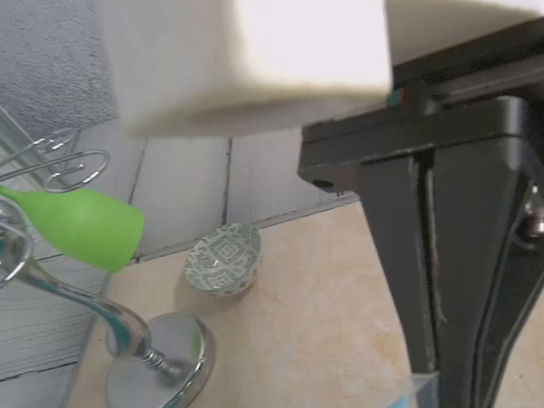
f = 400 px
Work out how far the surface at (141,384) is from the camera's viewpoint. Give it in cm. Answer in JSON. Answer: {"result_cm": 51.0}
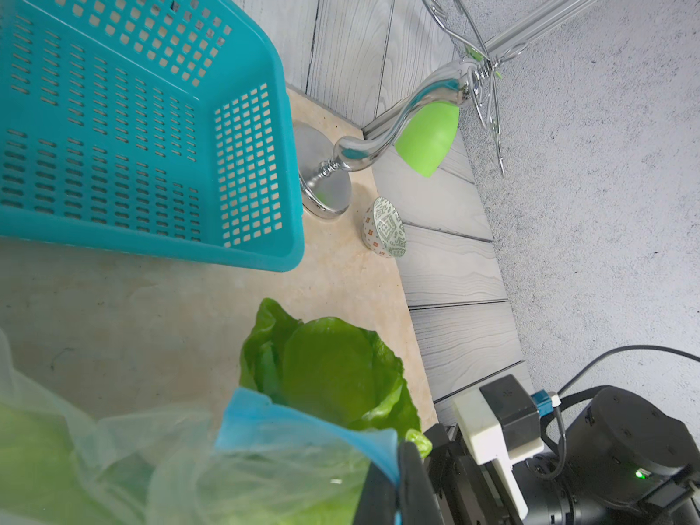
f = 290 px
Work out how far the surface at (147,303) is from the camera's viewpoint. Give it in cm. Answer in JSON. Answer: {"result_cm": 28.0}
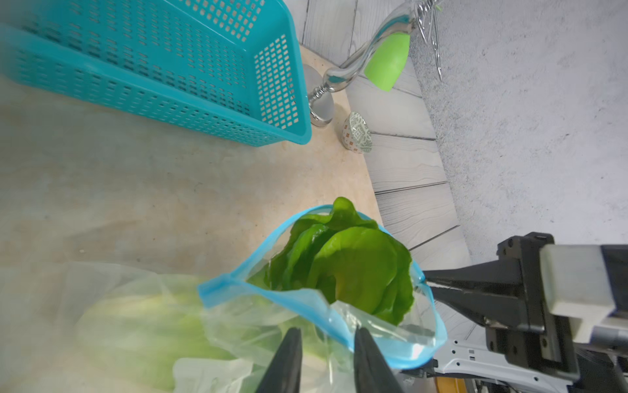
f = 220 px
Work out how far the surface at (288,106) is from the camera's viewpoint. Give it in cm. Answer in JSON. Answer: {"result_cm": 37.2}
